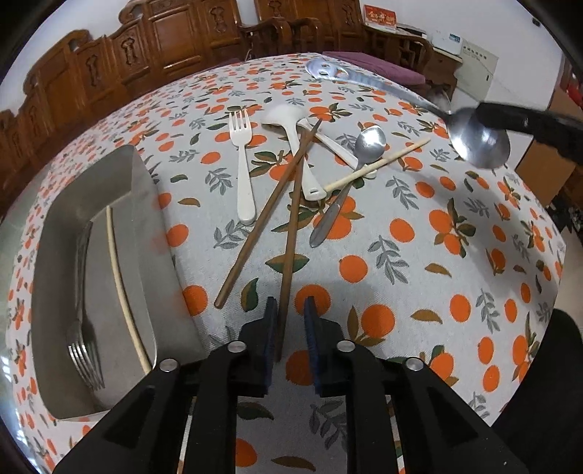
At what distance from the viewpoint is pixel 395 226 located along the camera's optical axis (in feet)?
0.52

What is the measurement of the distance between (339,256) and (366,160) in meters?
0.10

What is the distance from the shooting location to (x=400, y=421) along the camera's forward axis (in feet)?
0.16

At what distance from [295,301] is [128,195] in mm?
202

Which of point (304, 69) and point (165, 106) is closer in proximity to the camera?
point (165, 106)

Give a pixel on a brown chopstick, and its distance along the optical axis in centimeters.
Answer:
(291, 219), 16.2 centimeters

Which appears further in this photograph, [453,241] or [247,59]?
[247,59]

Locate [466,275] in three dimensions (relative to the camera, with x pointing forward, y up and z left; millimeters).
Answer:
(135, -21, -138)

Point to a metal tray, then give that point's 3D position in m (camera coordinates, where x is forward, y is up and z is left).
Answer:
[145, 219], at (0.122, 0.019, 0.094)

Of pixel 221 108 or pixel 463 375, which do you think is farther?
pixel 221 108

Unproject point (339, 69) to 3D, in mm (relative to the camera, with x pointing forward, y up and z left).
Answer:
(127, 135, -36)

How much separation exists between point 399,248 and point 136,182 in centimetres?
19.4

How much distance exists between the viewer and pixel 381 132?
7.00 inches

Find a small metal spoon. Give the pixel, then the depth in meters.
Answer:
(368, 142), 0.179 meters

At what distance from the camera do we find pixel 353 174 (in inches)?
7.15

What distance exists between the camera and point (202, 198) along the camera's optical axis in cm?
18.0

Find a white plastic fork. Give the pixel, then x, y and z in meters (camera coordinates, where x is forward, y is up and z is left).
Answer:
(242, 163), at (0.195, 0.078, 0.045)

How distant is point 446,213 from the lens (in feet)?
0.54

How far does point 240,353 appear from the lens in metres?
0.07

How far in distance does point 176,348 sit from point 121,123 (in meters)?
0.50

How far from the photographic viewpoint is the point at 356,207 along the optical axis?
16.9 centimetres

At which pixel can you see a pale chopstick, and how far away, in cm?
(379, 163), 19.0 cm
